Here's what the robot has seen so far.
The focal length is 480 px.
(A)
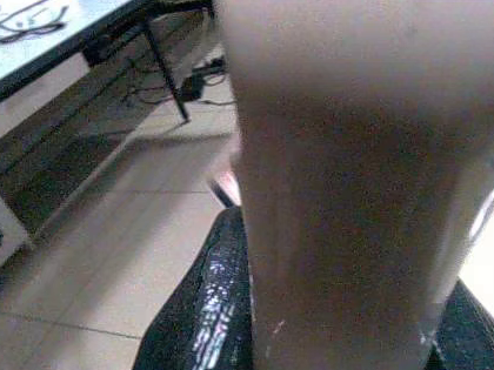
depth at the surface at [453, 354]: 5.5 cm
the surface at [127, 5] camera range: 78.9 cm
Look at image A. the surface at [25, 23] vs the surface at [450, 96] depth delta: 80.1 cm
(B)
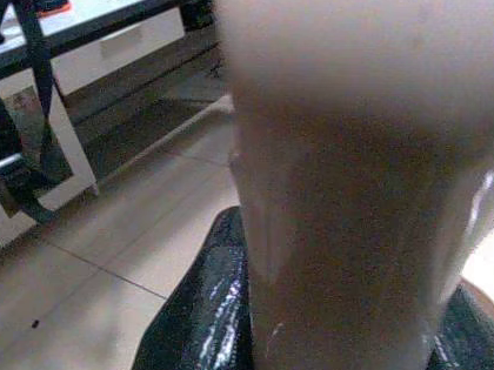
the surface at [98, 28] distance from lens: 63.4 cm
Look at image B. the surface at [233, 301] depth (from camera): 6.3 cm
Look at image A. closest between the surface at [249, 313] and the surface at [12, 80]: the surface at [249, 313]
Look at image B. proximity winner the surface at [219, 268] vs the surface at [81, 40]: the surface at [219, 268]
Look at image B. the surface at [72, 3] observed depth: 72.2 cm
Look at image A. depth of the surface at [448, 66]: 5.0 cm
